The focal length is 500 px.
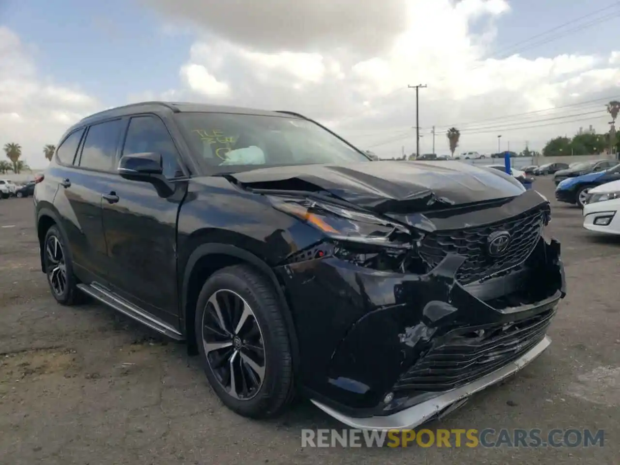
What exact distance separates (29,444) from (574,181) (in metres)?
14.4

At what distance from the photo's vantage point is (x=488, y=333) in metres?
2.35

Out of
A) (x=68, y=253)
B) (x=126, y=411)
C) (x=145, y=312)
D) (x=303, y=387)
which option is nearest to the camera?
(x=303, y=387)

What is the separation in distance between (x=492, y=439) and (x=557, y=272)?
0.98 meters

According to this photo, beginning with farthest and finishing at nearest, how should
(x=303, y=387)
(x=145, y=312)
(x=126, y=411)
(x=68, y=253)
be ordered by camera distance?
1. (x=68, y=253)
2. (x=145, y=312)
3. (x=126, y=411)
4. (x=303, y=387)

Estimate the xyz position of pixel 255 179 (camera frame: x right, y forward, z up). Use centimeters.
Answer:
(-30, 271, 29)

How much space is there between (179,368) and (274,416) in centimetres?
105

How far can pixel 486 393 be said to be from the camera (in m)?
2.91

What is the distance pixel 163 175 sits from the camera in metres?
3.14

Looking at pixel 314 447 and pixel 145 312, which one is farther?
pixel 145 312

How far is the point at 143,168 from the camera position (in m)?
2.97

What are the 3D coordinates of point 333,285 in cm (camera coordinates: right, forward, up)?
(10, 219, -23)

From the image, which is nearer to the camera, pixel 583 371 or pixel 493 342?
pixel 493 342

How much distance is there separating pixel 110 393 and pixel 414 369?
193 cm

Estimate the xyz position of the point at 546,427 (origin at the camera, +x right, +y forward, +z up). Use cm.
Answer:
(120, 255, -99)

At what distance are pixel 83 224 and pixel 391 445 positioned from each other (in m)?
3.07

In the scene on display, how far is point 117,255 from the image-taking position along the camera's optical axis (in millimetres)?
3631

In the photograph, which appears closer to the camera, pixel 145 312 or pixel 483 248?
pixel 483 248

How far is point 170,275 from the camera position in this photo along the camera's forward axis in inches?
121

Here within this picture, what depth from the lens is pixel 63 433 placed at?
2.62 m

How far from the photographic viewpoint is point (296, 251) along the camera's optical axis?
2301mm

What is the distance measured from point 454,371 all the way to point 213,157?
6.32 feet

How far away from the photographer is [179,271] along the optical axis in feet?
9.81
